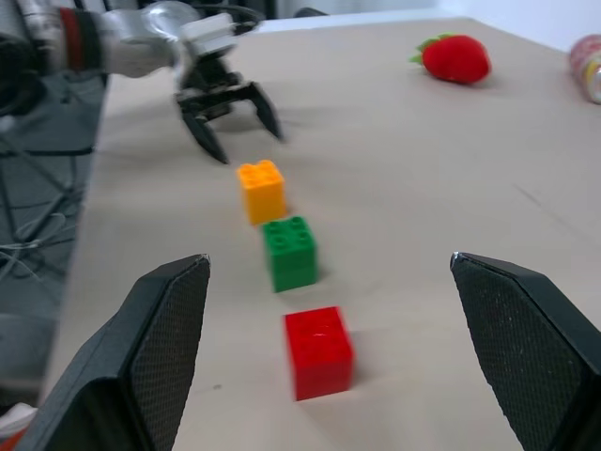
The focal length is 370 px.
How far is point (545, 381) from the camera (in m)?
0.07
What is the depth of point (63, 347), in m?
0.23
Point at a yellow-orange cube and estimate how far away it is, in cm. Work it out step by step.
Position in the image: (261, 180)
Edges: (242, 196), (283, 186)
Size in the image = sqrt((283 - 242)**2 + (196 - 186)**2) = 42 px
Real size ~ 3.3 cm
Distance from the camera = focal length * real size / size in the image = 370 * 3.3 / 42 = 29.1 cm
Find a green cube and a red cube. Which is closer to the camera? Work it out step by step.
Green cube: at (291, 249), depth ~ 23.1 cm
Red cube: at (320, 349), depth ~ 17.6 cm
Compare the depths: 17.6 < 23.1
Closer: red cube
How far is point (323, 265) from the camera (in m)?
0.27
